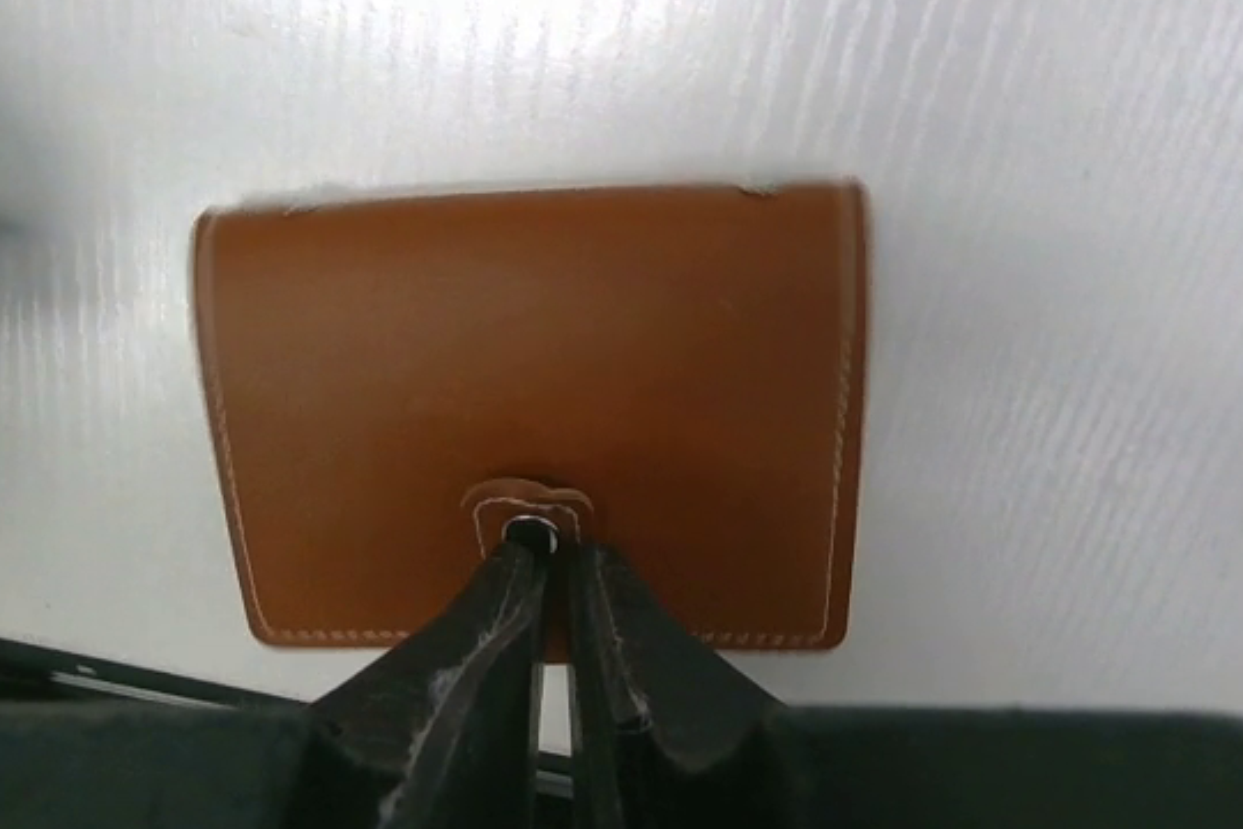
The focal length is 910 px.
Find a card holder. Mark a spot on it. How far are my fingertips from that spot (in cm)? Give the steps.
Where the fingertips would meet: at (556, 560), depth ≈ 14.9 cm
Card holder: at (530, 360), depth ≈ 13.4 cm
Ahead = object depth - fingertip depth = 13.4 - 14.9 = -1.5 cm
Right of the fingertips ≈ -0.4 cm
Down from the fingertips ≈ -3.2 cm
Distance = √(ahead² + right² + down²) = √((-1.5)² + (-0.4)² + (-3.2)²) = 3.6 cm
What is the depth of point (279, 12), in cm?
14.1
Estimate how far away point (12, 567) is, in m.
0.173
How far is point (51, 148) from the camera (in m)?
0.148
